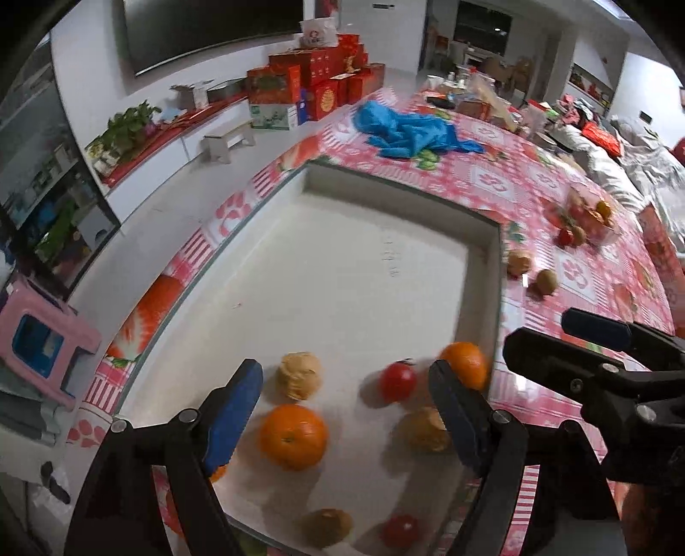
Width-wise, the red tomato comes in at 2.6 cm.
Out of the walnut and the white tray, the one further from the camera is the white tray.
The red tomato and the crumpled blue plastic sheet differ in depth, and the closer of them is the red tomato.
